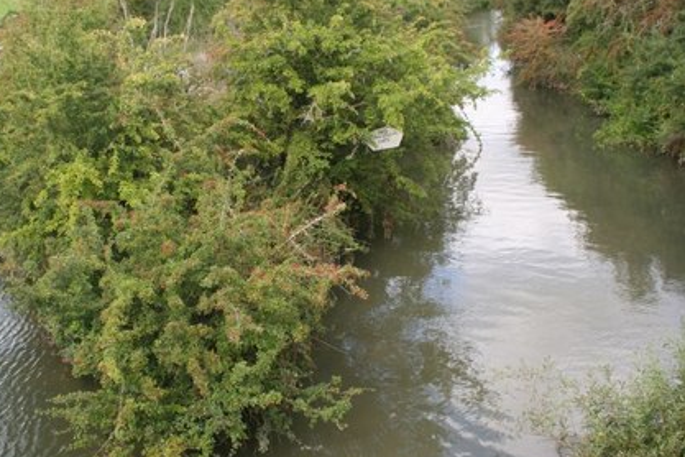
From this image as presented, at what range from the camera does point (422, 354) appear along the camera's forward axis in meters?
10.2

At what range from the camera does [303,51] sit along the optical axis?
436 inches

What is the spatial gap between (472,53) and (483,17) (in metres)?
23.0

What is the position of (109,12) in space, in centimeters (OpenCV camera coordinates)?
(-505, -467, 1595)

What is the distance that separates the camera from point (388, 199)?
13.4 m

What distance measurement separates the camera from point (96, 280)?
8379 millimetres

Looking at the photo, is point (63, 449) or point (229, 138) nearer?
point (63, 449)

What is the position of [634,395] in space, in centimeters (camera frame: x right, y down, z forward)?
(279, 159, 755)

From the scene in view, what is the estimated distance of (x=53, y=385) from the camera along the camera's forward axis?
958 cm

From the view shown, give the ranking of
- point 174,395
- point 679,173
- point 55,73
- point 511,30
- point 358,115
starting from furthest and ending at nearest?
point 511,30 → point 679,173 → point 358,115 → point 55,73 → point 174,395

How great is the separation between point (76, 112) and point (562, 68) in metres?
19.7

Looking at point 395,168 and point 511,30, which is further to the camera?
point 511,30

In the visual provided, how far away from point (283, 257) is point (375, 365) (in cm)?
218

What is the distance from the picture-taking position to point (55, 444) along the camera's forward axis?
27.7 ft

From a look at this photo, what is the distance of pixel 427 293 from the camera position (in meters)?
11.9

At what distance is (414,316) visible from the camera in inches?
440

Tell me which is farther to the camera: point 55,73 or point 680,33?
point 680,33

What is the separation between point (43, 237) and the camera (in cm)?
1008

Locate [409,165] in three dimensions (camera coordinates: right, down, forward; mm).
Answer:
(1224, -1163, 13971)

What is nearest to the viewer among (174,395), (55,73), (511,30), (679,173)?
(174,395)

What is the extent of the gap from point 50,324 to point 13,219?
302 centimetres

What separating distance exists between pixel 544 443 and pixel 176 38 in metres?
7.93

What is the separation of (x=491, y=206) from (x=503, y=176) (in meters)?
2.32
